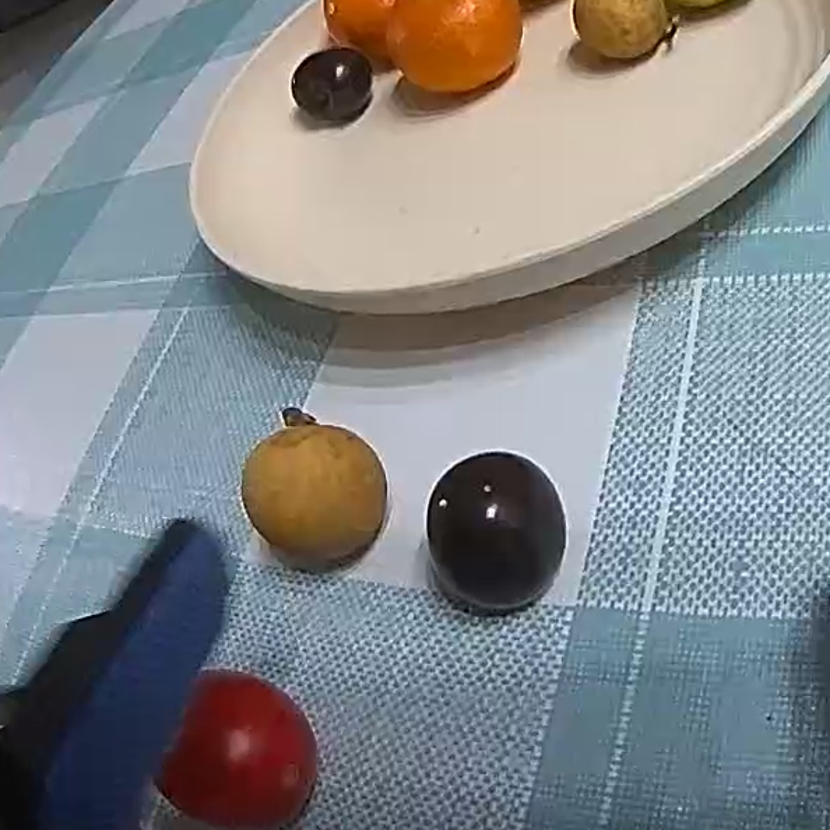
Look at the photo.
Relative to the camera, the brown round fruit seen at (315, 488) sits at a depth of sixteen centimetres.
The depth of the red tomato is twelve centimetres.
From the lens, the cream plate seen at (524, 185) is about twenty-two centimetres away.
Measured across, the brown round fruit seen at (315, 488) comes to three centimetres.
